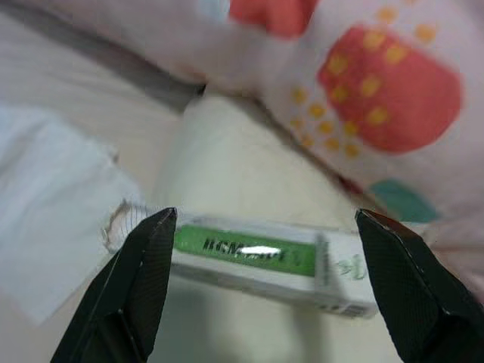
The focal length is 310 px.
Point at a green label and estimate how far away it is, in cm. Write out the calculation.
Position in the image: (262, 252)
Edges: (243, 264), (248, 234)
Apparent span = sqrt((248 - 243)**2 + (264 - 234)**2) = 30 px
Real span ~ 1.4 cm
Distance from the camera = focal length * real span / apparent span = 310 * 1.4 / 30 = 14.5 cm
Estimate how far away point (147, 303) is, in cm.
8.1
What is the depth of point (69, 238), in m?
0.188
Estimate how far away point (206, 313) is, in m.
0.155
